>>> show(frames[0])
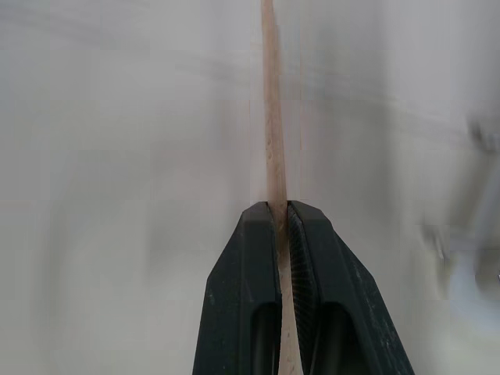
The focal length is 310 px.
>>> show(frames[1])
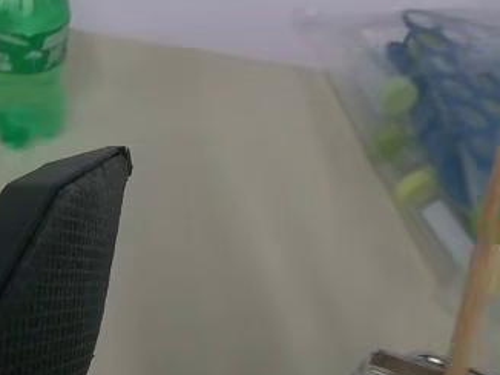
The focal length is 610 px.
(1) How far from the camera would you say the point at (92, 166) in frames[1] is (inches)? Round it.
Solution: The camera is 4 in from the point at (92, 166) in frames[1].
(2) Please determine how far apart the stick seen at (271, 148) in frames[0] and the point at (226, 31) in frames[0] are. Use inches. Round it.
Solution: About 2 in.
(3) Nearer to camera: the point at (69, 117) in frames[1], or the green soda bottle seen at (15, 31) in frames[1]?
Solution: The green soda bottle seen at (15, 31) in frames[1] is nearer.
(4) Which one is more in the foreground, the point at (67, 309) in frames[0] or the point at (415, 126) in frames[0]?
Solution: The point at (67, 309) in frames[0] is the nearer one.
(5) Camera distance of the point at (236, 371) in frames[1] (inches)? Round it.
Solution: It's roughly 14 in from the lens.
